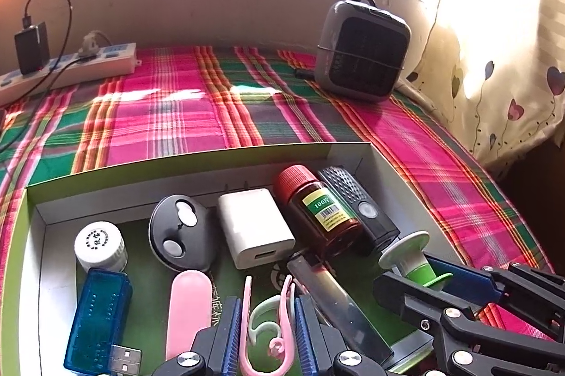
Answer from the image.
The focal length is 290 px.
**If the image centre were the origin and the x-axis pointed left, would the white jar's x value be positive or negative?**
Positive

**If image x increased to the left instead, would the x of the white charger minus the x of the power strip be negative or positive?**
Negative

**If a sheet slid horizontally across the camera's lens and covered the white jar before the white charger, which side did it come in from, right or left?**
Left

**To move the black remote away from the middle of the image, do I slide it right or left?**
Left

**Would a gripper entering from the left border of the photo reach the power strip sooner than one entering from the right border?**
Yes

